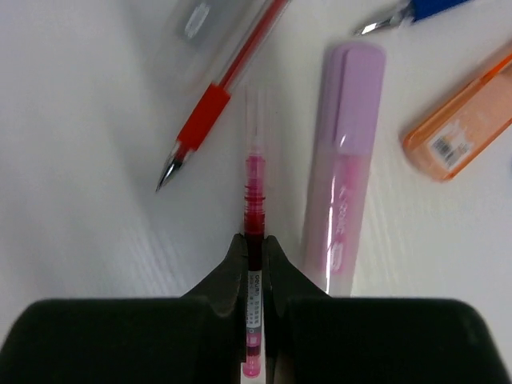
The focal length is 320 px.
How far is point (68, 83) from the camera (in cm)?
13.5
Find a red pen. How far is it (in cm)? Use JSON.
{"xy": [210, 107], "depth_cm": 13.3}
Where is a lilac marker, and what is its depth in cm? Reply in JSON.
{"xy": [354, 75], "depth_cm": 12.6}
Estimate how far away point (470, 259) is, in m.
0.155
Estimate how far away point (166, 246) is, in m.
0.150
